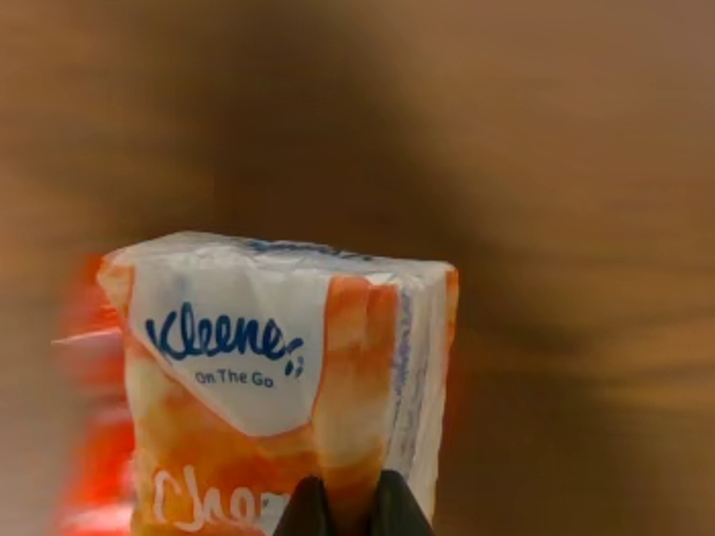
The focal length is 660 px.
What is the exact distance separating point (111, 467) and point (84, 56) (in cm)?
12.6

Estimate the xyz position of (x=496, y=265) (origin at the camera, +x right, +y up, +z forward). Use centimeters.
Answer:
(5.3, 0.1, 25.7)

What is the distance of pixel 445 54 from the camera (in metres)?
0.265

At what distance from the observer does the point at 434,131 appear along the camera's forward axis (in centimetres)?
25.6

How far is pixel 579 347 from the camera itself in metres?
0.268

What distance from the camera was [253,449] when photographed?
91 millimetres

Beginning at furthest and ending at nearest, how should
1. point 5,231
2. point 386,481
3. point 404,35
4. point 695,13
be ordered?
1. point 695,13
2. point 404,35
3. point 5,231
4. point 386,481

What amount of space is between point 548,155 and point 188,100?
14.9 centimetres

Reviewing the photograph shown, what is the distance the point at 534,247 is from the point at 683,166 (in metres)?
0.100

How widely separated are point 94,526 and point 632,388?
212mm

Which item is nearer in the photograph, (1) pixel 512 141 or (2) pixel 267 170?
(2) pixel 267 170

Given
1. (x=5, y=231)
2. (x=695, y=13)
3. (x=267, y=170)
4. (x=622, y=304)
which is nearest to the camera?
(x=5, y=231)

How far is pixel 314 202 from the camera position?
0.229 metres

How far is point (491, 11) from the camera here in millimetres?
279

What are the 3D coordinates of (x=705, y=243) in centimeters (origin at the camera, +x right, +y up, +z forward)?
(16.1, 1.1, 30.9)

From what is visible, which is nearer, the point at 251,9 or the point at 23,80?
the point at 23,80

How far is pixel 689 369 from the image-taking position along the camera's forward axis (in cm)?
29.1

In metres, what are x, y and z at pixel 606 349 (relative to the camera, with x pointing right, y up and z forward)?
(0.102, -0.034, 0.273)

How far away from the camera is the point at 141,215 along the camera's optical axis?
0.203 metres

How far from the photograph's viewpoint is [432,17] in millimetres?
266

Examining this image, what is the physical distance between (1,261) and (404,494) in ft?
0.495

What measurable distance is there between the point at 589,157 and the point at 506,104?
4.6cm

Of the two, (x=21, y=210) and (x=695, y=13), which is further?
(x=695, y=13)
